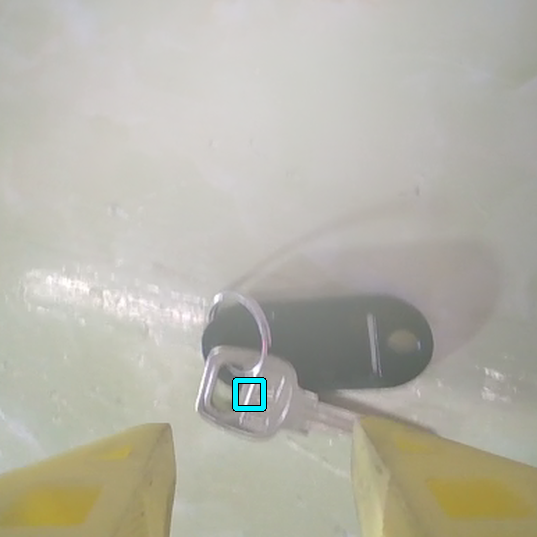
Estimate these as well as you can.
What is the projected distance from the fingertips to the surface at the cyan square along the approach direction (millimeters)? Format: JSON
{"answer_mm": 25}
